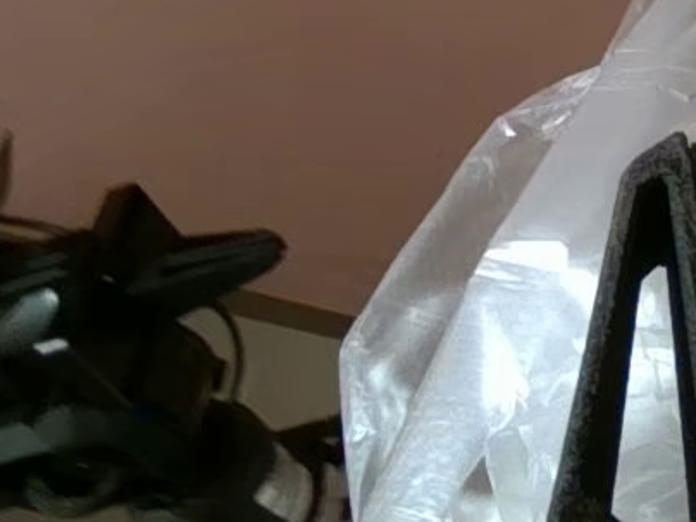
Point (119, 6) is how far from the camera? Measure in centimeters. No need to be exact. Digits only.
73
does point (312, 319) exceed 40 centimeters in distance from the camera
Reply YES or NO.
YES
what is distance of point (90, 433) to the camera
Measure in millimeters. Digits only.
554
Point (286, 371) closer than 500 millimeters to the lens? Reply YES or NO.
NO
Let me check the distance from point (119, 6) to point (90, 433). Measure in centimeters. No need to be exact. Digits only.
29
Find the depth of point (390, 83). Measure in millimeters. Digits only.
740
